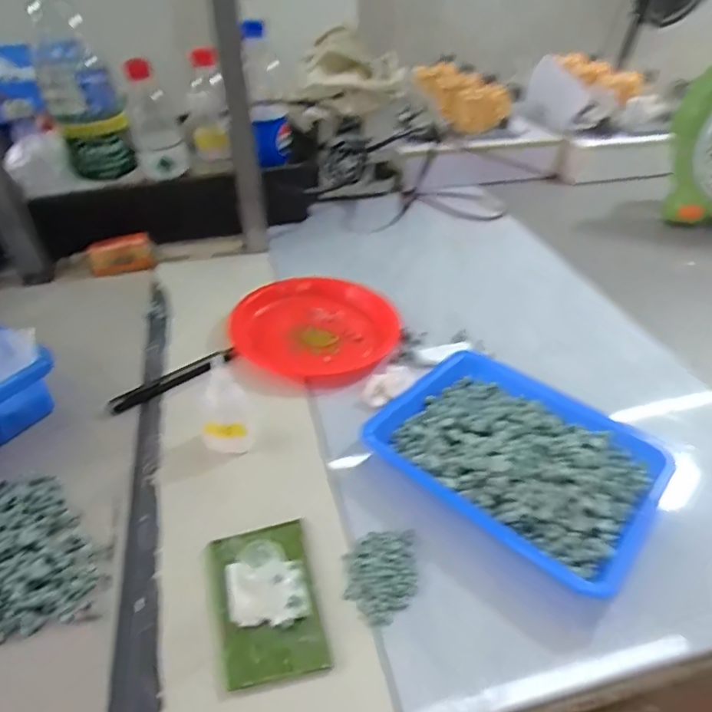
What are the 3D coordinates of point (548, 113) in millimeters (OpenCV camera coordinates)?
(373, -472, 1016)

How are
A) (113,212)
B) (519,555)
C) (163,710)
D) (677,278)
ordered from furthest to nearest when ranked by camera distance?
(677,278) > (113,212) > (519,555) > (163,710)

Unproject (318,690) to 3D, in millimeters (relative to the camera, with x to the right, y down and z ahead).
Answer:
(-22, 196, 308)

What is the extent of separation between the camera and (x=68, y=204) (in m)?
0.63

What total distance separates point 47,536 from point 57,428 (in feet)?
0.38

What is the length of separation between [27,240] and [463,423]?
58.5 cm

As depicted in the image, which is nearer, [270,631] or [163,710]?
[163,710]

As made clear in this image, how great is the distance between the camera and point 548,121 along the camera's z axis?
1.02 m

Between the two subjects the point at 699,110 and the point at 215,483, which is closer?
the point at 215,483

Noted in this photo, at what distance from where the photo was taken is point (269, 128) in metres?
0.71

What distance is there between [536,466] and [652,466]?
0.329 feet

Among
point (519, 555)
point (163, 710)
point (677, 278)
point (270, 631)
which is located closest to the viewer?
point (163, 710)

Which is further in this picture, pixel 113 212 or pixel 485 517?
pixel 113 212

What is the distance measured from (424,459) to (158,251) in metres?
0.48

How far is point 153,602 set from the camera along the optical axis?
0.34 metres

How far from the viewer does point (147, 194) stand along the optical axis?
69.0cm

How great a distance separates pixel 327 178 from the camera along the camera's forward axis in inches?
34.23

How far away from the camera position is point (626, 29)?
2.32 m

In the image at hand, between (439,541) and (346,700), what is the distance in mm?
124

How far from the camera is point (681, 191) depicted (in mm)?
830

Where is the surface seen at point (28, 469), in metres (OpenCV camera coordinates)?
(-0.260, 0.091, 0.416)

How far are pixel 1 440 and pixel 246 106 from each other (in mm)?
444

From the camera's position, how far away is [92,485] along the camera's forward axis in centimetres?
40.6
